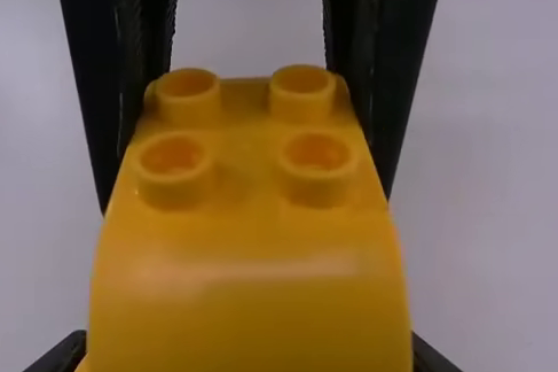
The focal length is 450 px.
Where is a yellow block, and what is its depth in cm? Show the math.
Location: (250, 325)
Opposite edges: (95, 261), (400, 261)
Span in the image = 400 − 95 = 305 px
Real span ≈ 3.5 cm
Depth = focal length × real span ÷ span in the image = 450 × 3.5 ÷ 305 = 5.2 cm
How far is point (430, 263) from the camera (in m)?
0.119
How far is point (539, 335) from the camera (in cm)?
10.6
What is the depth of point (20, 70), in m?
0.185
